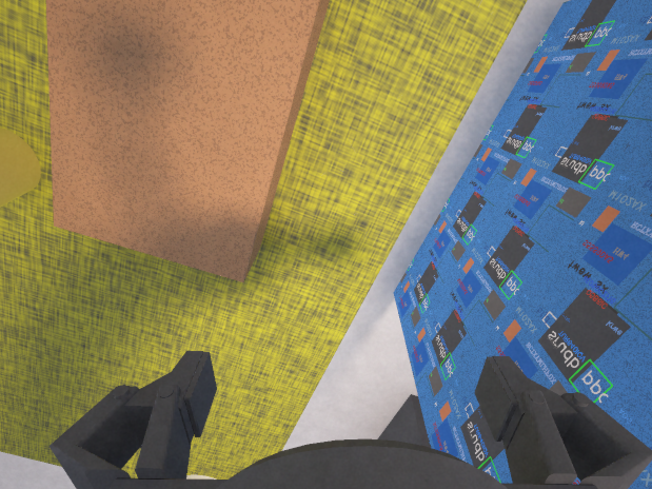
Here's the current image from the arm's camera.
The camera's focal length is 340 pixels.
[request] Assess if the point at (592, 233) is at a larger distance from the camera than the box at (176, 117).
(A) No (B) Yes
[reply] (B)
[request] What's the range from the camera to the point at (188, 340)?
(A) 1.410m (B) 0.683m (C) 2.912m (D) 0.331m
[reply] (D)
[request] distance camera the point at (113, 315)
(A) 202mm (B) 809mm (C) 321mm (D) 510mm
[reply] (C)
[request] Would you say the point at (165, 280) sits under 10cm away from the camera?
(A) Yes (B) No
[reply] (B)
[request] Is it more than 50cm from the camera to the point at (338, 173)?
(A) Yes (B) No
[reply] (B)
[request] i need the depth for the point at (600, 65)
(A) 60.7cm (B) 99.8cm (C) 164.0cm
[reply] (A)
